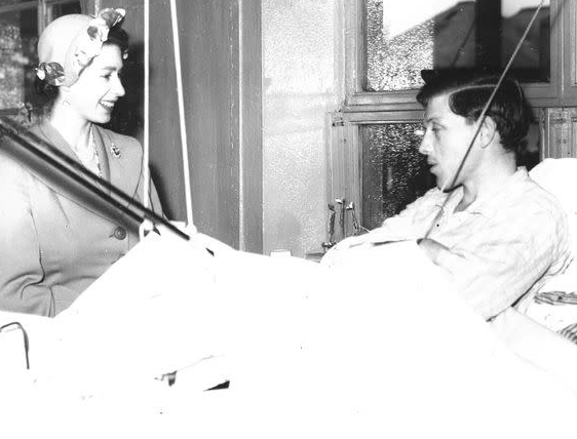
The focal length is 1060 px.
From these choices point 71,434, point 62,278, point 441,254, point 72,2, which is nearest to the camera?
point 71,434

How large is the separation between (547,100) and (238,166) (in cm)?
107

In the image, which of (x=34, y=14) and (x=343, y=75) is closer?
(x=343, y=75)

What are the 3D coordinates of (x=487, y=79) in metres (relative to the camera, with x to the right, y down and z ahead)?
(0.46, -0.33, 2.47)

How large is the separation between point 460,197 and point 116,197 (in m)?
0.88

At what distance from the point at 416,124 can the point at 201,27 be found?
32.6 inches

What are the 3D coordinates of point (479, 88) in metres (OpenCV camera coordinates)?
(0.44, -0.30, 2.45)

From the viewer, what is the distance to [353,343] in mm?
1892

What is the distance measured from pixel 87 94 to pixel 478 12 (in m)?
1.42

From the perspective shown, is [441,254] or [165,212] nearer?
[441,254]

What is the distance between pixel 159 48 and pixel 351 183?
86cm

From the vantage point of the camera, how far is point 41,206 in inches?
103

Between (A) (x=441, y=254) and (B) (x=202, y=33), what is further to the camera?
(B) (x=202, y=33)

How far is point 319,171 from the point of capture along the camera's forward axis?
12.2 ft

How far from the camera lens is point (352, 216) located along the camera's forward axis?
373 centimetres

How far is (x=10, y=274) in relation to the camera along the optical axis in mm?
2525

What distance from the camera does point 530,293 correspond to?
7.78 ft

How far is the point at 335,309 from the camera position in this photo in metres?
1.92

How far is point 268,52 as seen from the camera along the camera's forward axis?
3.55m

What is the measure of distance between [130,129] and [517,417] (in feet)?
8.28

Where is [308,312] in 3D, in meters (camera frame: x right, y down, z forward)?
(0.04, 0.17, 1.92)

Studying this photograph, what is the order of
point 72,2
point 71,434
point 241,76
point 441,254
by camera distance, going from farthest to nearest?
point 72,2
point 241,76
point 441,254
point 71,434

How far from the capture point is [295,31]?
142 inches
